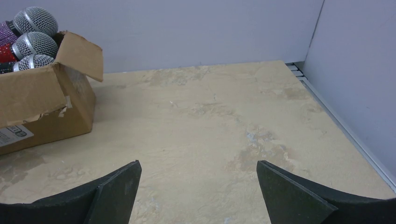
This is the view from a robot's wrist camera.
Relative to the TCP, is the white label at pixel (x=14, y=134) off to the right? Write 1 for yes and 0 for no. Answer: 0
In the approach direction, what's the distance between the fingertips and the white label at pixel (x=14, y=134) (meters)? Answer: 0.122 meters
